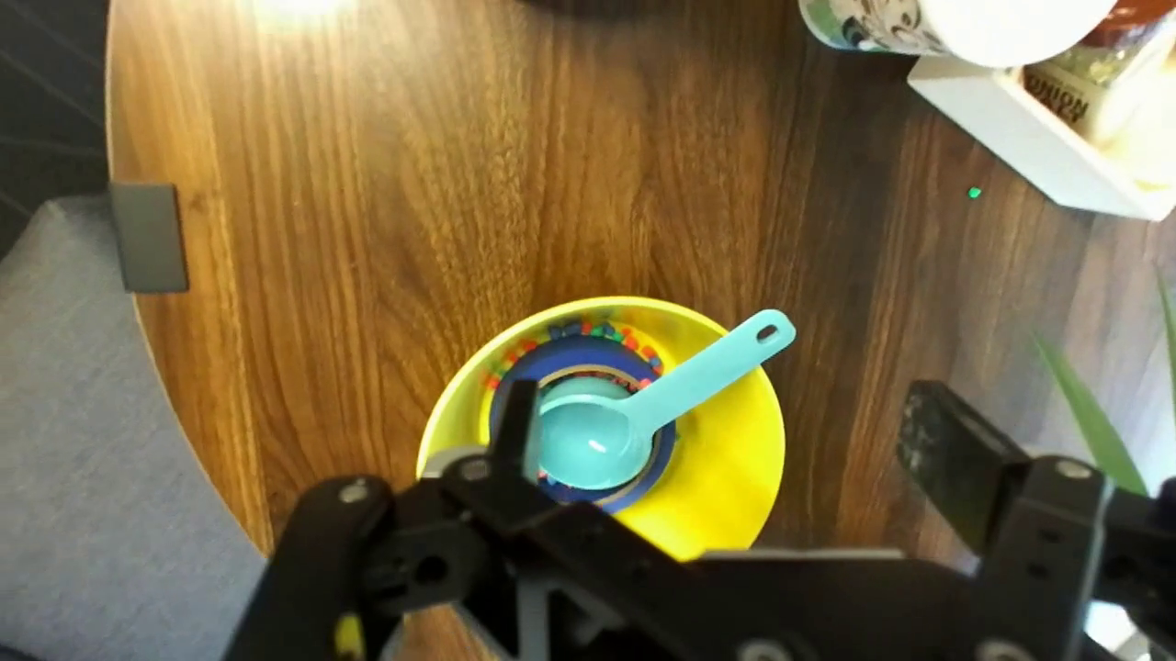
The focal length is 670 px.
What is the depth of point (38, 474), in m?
0.962
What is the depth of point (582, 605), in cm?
8.4
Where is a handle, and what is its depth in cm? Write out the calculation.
Position in the image: (761, 336)
Edges: (630, 421), (788, 320)
Apparent size = √((788 - 630)² + (421 - 320)²) = 188 px
True size ≈ 8.7 cm
Depth = focal length · true size / apparent size = 670 · 8.7 / 188 = 31.0 cm
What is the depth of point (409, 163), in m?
0.322
